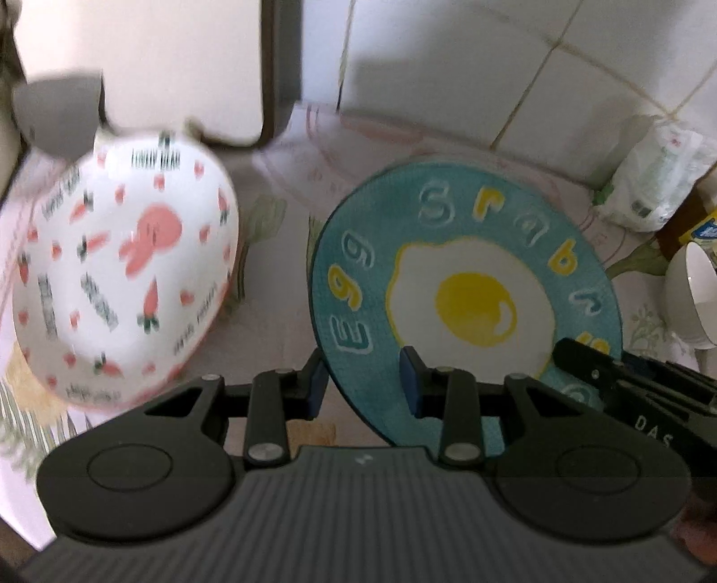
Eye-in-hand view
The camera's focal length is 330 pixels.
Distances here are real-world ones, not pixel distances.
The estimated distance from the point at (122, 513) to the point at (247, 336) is 16.7 cm.
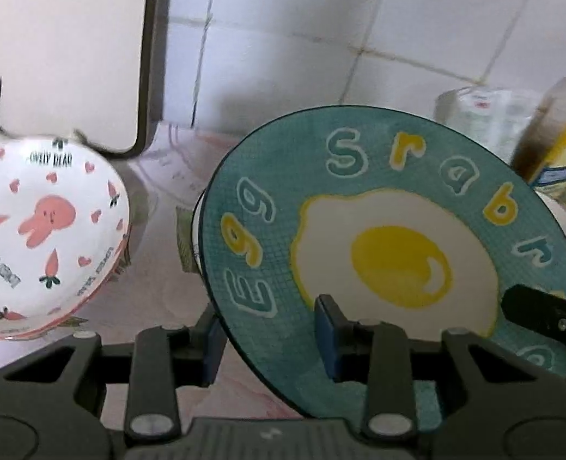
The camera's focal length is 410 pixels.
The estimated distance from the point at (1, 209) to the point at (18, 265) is 6.6 cm.
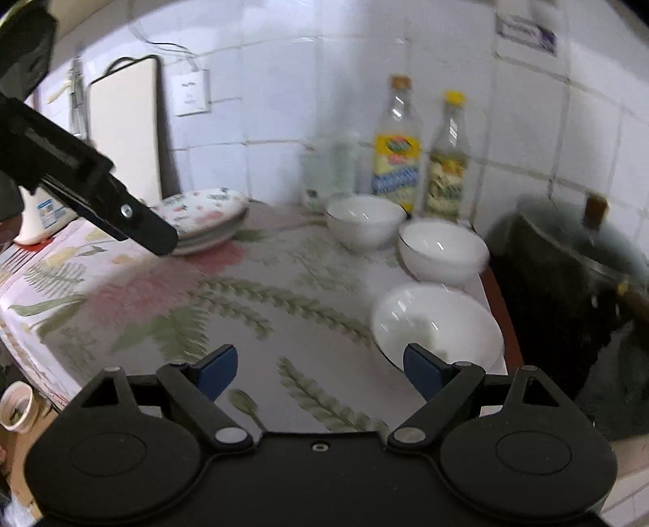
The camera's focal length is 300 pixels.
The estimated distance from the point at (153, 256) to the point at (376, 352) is 39.4 cm.
